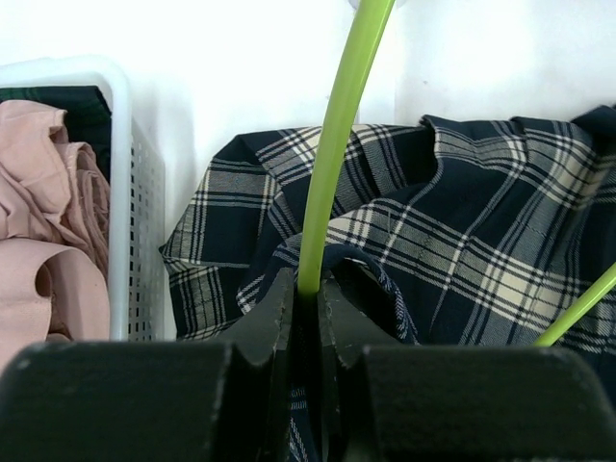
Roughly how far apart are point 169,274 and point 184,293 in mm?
20

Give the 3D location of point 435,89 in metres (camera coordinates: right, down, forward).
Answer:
(0.105, -0.116, 0.308)

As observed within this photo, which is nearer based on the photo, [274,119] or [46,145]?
[46,145]

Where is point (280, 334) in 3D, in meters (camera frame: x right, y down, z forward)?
(-0.006, 0.024, 0.084)

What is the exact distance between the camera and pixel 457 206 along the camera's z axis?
270 millimetres

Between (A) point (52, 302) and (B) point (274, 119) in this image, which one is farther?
(B) point (274, 119)

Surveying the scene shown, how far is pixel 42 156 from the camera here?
8.38 inches

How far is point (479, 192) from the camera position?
10.64 inches

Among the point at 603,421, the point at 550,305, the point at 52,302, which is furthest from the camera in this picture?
the point at 550,305

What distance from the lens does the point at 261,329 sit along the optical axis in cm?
8.6

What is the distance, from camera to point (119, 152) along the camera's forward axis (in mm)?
233

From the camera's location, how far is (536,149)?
0.274 meters

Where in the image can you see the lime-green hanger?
(339, 144)

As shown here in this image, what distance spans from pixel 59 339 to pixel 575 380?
24.7 centimetres

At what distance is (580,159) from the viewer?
10.58 inches

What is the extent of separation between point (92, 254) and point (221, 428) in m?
0.205

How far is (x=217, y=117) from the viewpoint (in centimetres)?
34.6

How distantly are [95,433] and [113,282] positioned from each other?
0.672ft
